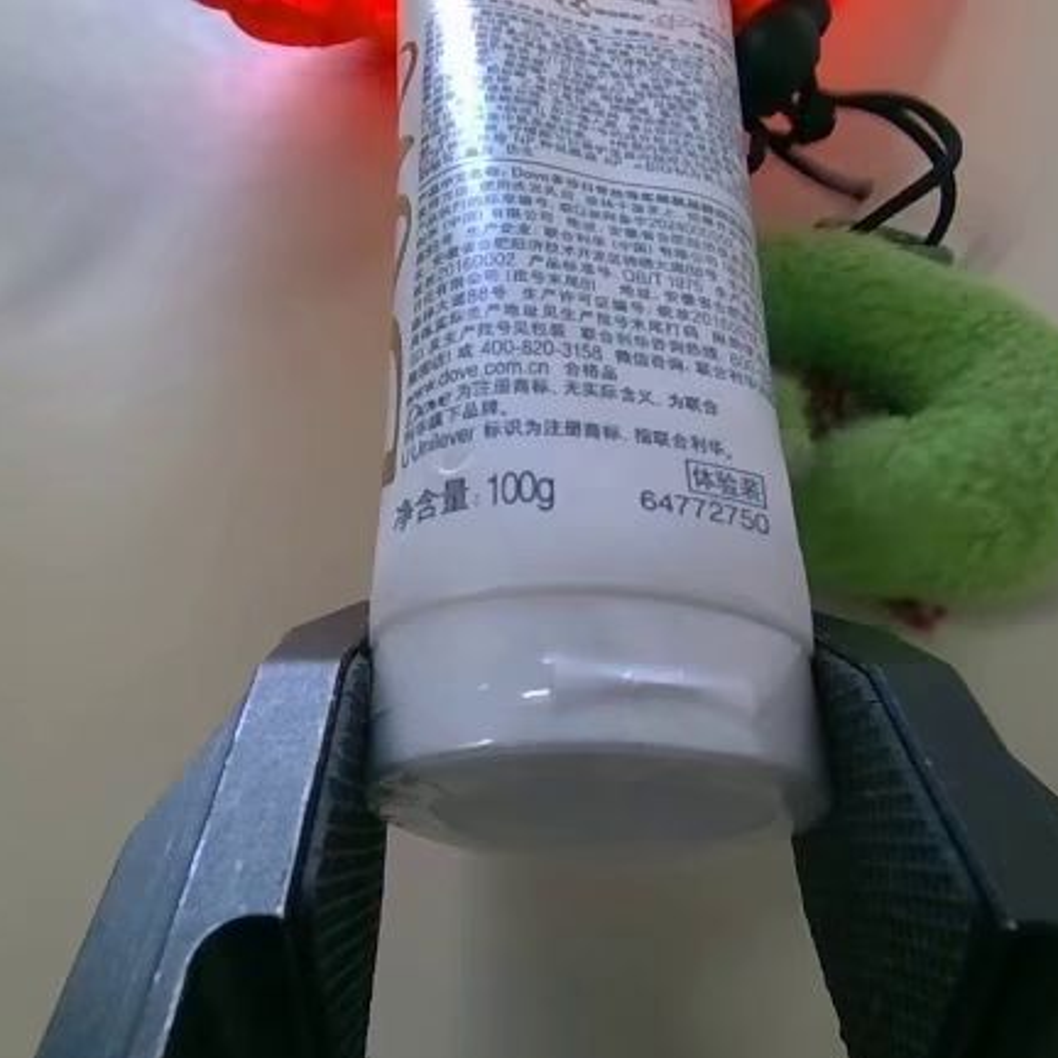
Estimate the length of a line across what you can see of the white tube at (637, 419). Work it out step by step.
Actual size ≈ 3.7 cm
Endpoints: (389, 423), (773, 417)
Apparent size = √((773 - 389)² + (423 - 417)²) = 384 px
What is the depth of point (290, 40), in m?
0.199
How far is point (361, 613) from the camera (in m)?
0.090
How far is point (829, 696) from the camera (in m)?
0.079
